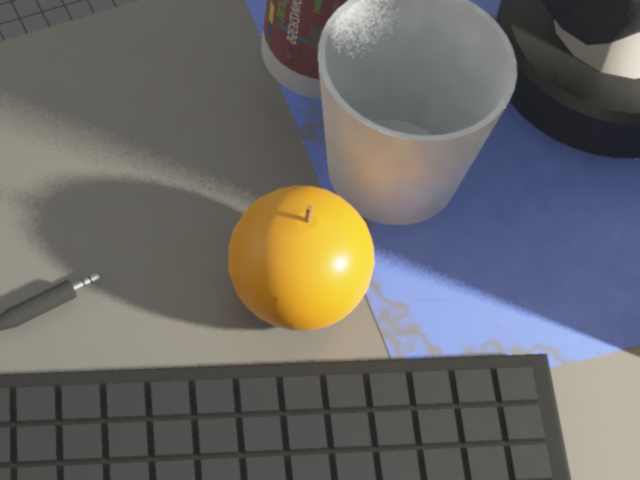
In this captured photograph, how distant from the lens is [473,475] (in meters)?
0.789

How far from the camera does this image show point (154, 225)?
86.4 cm

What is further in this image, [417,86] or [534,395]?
[417,86]

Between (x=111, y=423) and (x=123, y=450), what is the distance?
0.014 metres

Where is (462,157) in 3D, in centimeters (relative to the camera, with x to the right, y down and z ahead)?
(6.3, -3.7, 82.8)

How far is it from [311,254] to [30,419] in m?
0.138

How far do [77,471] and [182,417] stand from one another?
0.169 ft

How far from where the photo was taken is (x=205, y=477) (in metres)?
0.776

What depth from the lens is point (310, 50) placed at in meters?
0.885

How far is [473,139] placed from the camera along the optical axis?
2.672 ft

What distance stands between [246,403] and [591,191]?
0.214m

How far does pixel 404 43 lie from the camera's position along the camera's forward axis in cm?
87.1

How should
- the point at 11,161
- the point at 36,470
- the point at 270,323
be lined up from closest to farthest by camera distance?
the point at 36,470 < the point at 270,323 < the point at 11,161

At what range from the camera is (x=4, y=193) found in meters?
0.866

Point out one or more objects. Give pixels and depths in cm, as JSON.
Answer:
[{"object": "cup", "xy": [413, 93], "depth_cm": 89.3}]

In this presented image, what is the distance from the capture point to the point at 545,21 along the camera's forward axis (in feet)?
2.987

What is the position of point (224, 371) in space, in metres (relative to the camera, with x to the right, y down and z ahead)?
(-0.042, 0.057, 0.808)

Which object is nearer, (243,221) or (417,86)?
(243,221)
